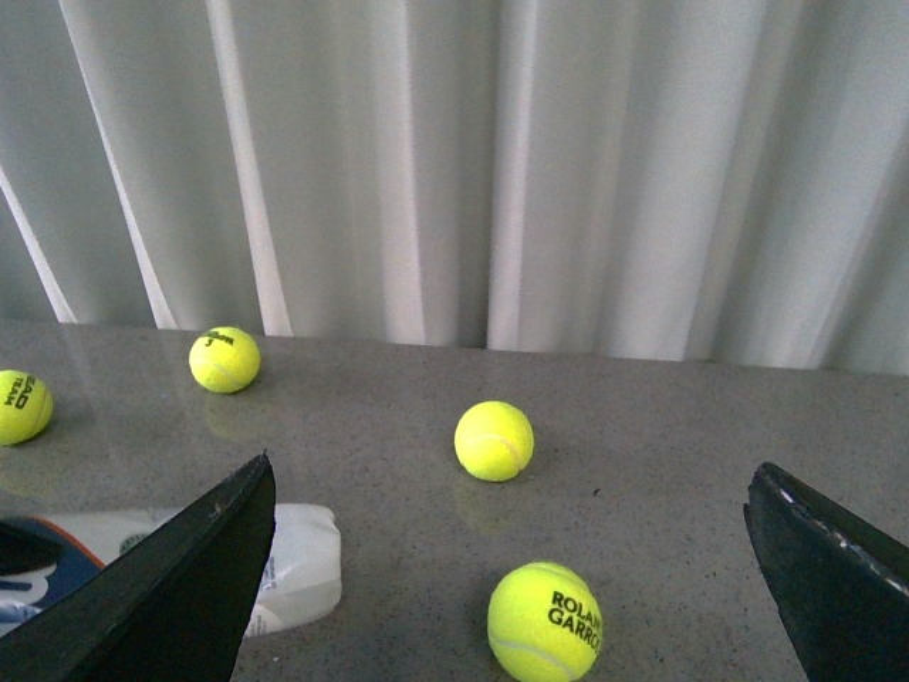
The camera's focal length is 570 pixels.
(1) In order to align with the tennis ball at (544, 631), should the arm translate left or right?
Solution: right
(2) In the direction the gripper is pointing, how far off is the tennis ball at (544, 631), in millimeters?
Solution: 110 mm
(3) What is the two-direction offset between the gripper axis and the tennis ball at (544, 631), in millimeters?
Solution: right: 40 mm; down: 214 mm
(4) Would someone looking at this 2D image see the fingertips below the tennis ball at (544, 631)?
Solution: no
